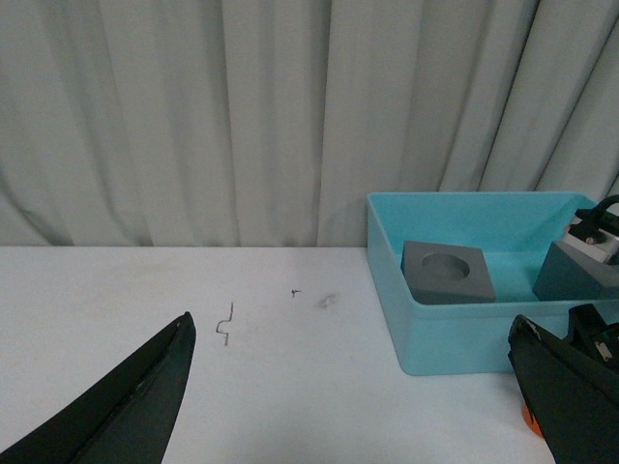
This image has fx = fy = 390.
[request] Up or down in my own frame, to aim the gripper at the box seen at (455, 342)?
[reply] down
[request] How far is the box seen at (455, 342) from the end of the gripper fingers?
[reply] 305 mm
